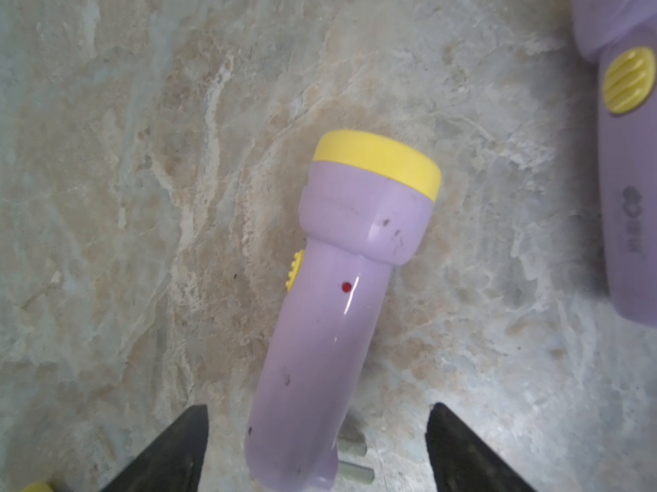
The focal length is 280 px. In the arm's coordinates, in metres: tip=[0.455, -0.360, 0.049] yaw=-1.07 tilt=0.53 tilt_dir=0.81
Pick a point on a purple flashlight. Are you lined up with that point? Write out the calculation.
Purple flashlight: at (331, 318)
Where the gripper would land: (318, 413)
Error right in the image ≈ 0.006 m
Error up in the image ≈ 0.031 m
Image right, in the arm's axes = (cos(yaw), sin(yaw)) = (cos(-1.07), sin(-1.07)) = (0.480, -0.877)
Image up, in the arm's axes = (-sin(yaw), cos(yaw)) = (0.877, 0.480)
Move = error right × image right + error up × image up = 0.006 × (0.480, -0.877) + 0.031 × (0.877, 0.480) = (0.030, 0.010) m
New position = tip + move = (0.455, -0.360) + (0.030, 0.010) = (0.485, -0.350) m
Length of the move = √(0.030² + 0.010²) = 0.032 m
Lined up (within 0.02 m)? 0.032 ≥ 0.02, so no
